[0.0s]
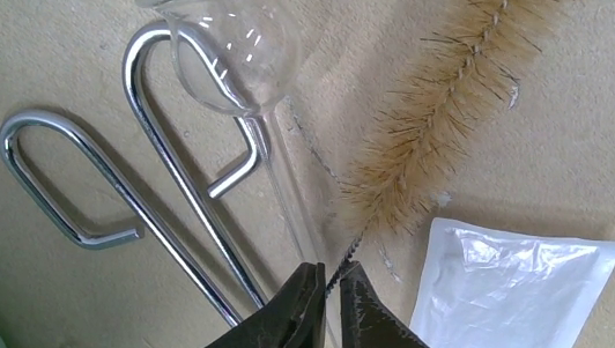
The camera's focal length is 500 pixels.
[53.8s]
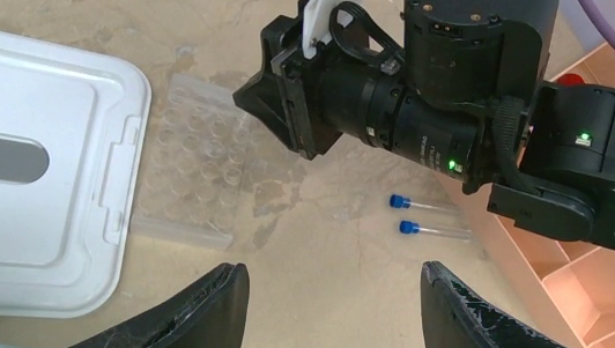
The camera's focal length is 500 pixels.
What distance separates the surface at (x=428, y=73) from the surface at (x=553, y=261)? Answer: approximately 328 millimeters
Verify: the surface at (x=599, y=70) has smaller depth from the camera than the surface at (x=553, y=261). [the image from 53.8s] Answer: no
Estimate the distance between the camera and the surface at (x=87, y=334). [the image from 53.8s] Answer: approximately 370 millimeters
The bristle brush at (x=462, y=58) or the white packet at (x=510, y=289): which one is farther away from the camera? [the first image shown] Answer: the white packet
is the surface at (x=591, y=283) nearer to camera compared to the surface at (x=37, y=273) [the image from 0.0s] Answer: yes
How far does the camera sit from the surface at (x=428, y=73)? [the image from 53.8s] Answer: approximately 243 millimeters
